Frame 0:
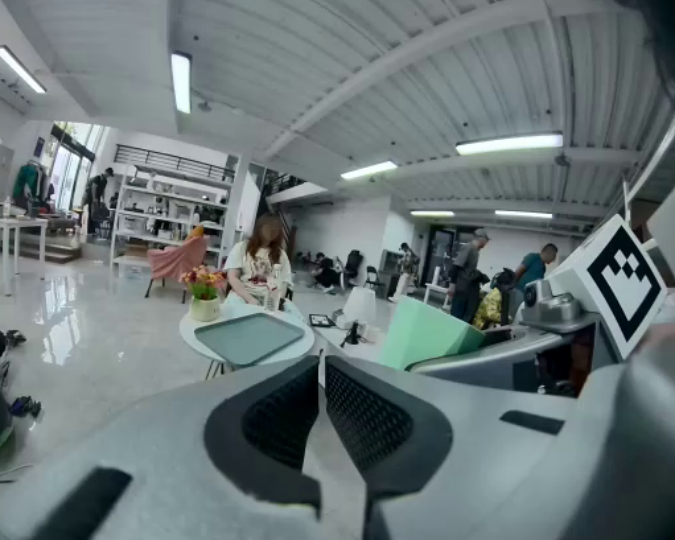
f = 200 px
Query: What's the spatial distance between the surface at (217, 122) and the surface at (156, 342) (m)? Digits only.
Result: 3.44
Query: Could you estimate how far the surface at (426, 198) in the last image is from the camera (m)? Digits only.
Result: 4.82
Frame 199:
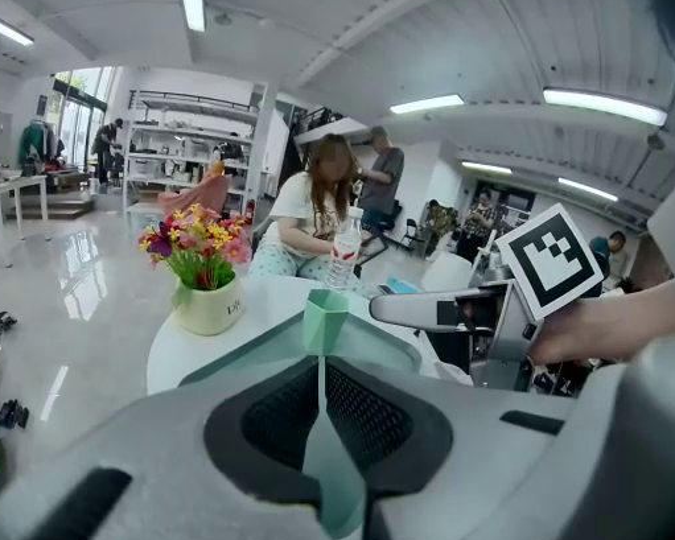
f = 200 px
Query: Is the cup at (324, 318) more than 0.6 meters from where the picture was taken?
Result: nope
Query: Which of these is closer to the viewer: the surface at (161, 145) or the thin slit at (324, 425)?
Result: thin slit at (324, 425)
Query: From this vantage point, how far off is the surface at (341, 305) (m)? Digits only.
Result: 0.30
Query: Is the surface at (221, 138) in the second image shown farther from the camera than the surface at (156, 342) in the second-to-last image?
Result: yep
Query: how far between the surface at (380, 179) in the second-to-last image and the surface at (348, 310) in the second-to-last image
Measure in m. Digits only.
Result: 3.40
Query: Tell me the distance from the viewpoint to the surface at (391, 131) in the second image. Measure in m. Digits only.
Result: 4.07
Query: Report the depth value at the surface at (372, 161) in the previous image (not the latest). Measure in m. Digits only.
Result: 3.54
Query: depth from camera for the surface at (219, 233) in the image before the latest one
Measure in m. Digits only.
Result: 3.35
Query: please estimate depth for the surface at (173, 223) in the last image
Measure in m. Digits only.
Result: 0.19
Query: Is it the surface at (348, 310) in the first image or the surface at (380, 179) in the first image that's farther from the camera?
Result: surface at (380, 179) in the first image
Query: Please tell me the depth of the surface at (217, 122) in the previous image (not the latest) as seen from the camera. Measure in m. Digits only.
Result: 2.53
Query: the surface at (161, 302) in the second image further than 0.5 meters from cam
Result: yep
